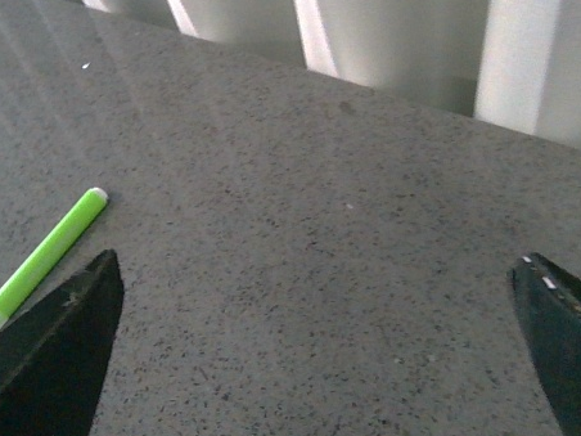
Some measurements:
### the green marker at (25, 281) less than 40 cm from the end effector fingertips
yes

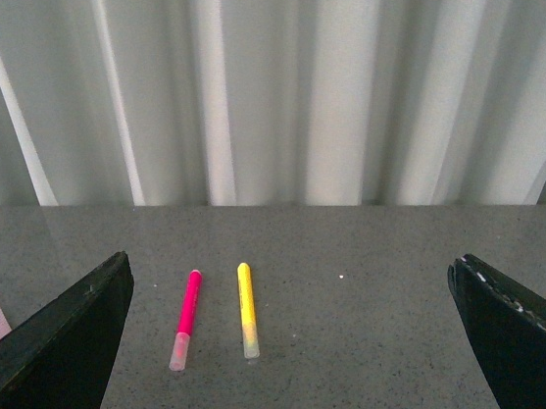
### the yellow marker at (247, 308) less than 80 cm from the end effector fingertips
yes

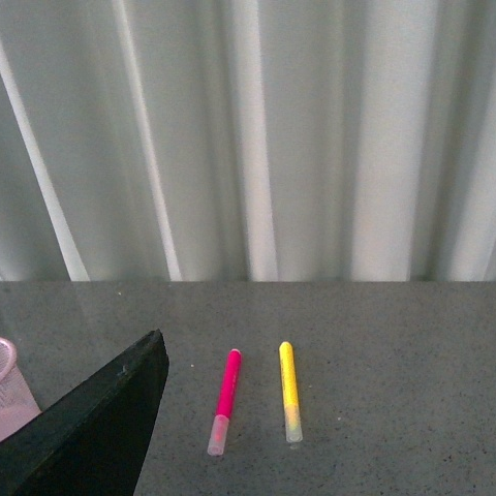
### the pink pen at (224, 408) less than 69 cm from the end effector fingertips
yes

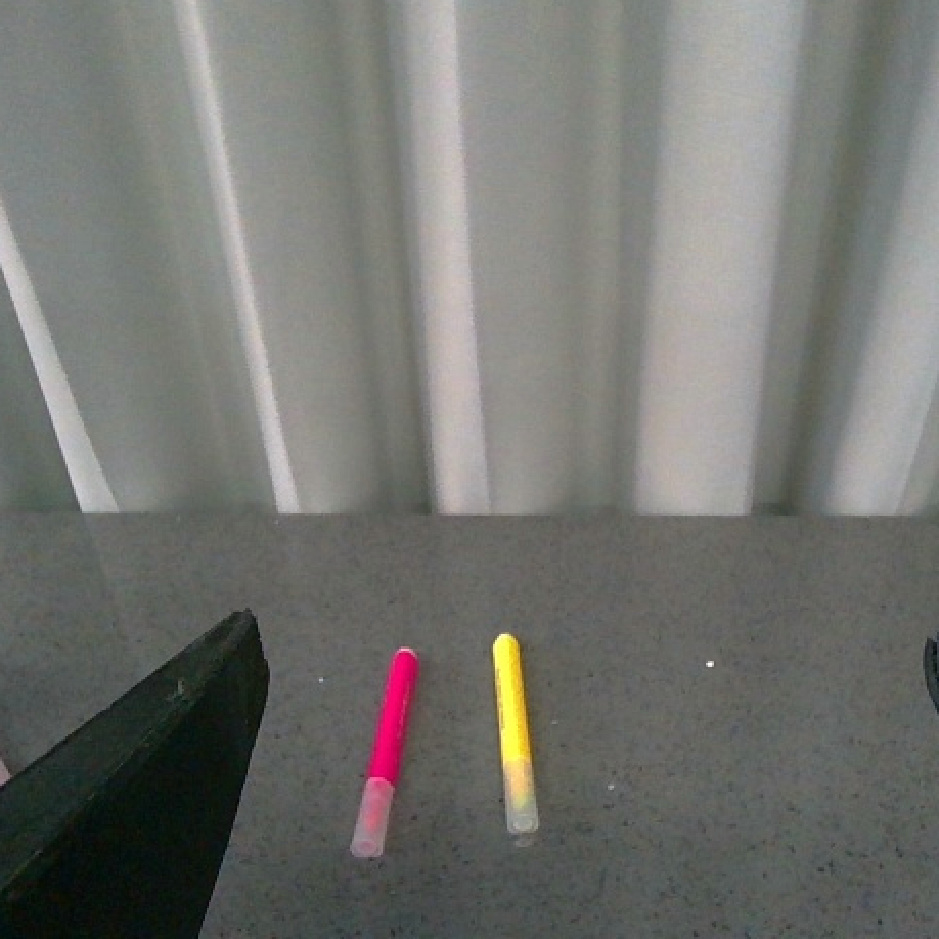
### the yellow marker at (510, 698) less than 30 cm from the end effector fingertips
no

